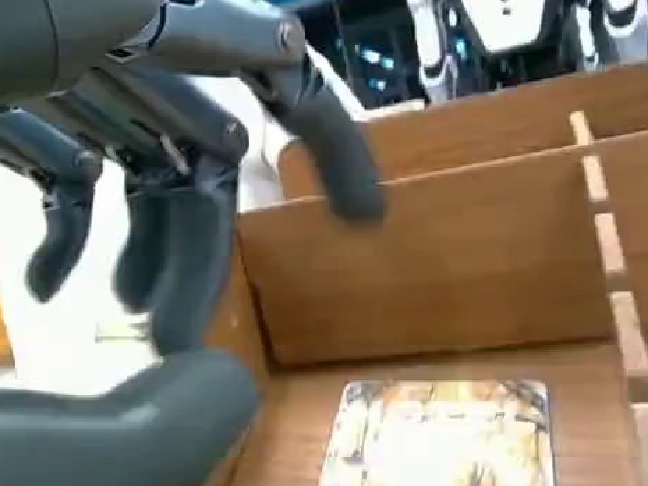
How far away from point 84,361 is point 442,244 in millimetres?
388

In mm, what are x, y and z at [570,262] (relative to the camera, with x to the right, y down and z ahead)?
(61, 5, 162)

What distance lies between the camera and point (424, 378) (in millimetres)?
171

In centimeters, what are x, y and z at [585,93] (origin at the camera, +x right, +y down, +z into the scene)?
(7.0, -4.1, 17.4)

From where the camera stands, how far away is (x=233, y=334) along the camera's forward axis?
0.172 m

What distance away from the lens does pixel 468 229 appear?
164 millimetres

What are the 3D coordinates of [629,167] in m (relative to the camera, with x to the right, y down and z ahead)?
(0.070, -0.018, 0.151)

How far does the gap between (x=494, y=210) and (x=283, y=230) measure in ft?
0.187

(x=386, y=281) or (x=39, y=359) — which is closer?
(x=386, y=281)

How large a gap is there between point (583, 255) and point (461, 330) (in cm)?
3.6

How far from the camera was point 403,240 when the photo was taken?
0.554ft

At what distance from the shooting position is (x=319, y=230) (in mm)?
174

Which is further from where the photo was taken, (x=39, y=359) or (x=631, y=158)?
(x=39, y=359)

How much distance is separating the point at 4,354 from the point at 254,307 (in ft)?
1.321

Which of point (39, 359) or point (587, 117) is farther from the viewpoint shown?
point (39, 359)

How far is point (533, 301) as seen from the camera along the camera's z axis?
0.167 m

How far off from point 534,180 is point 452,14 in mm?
1761

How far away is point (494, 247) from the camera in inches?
6.47

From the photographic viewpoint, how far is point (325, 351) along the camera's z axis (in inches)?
7.30

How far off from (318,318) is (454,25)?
1759 millimetres

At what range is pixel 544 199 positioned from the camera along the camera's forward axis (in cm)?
15.8
